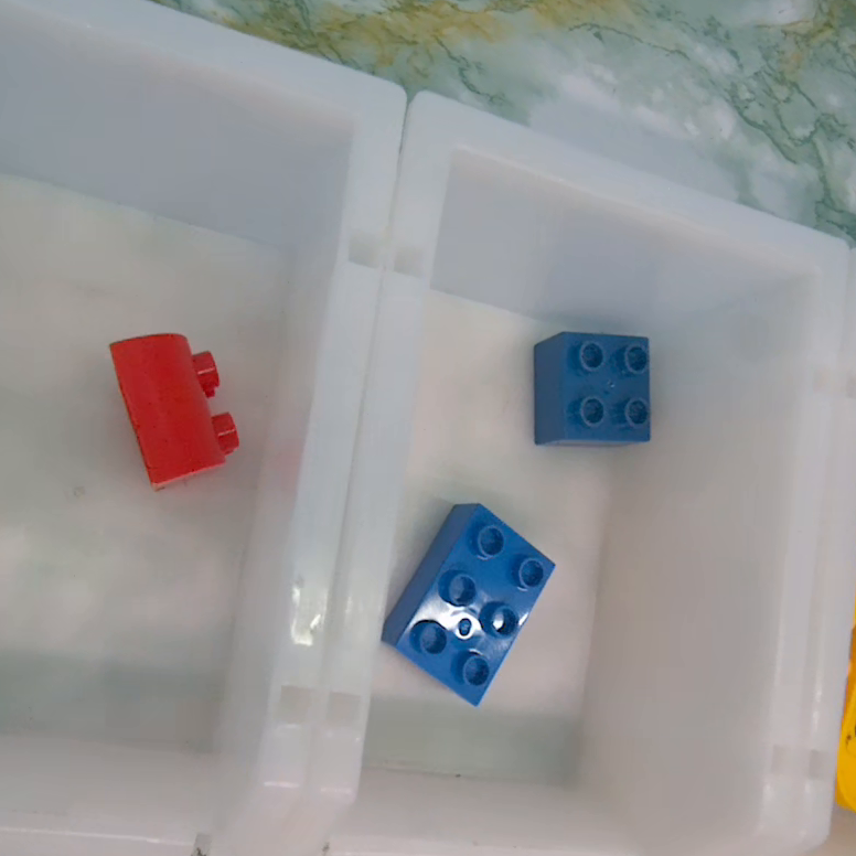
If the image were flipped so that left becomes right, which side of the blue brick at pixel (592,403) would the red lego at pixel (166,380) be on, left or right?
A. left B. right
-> B.
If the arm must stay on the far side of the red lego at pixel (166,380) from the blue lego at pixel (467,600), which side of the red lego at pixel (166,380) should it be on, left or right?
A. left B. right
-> A.
